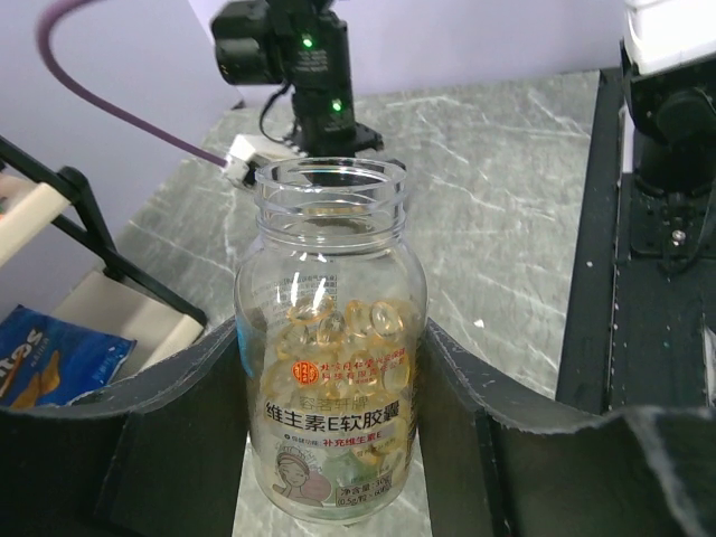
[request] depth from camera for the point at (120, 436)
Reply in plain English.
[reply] Roughly 6.0 cm from the viewpoint.
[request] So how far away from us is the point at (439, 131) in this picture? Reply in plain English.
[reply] I'd say 62.5 cm.
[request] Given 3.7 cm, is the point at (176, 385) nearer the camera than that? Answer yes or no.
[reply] No
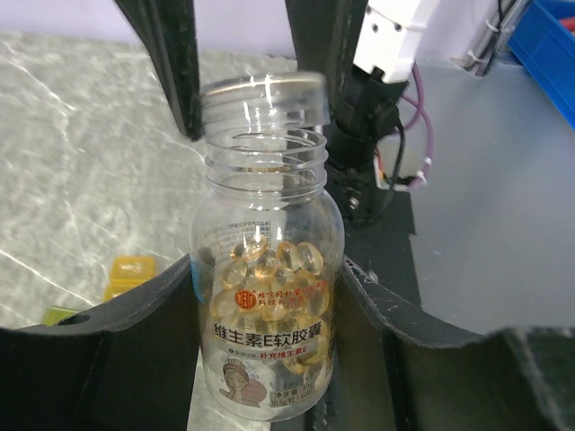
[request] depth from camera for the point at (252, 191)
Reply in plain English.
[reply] Roughly 9.2 cm from the viewpoint.
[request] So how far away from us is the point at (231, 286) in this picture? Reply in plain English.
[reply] I'd say 9.8 cm.
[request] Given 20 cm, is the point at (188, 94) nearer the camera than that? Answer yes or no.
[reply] Yes
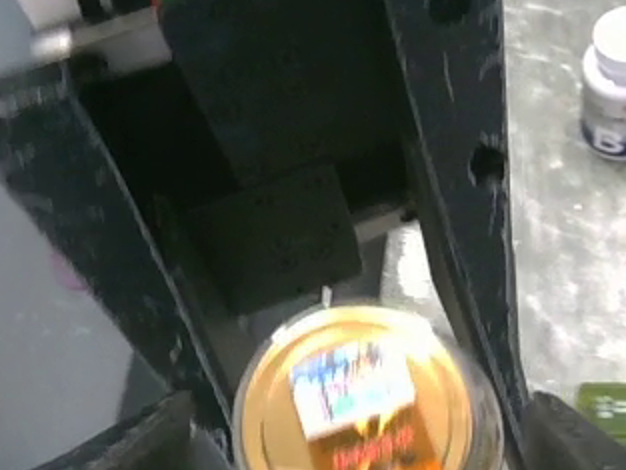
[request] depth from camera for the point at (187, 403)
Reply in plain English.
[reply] Roughly 14.3 cm from the viewpoint.
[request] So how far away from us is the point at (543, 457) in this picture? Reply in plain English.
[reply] I'd say 12.9 cm.
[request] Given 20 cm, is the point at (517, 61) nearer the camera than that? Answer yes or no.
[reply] No
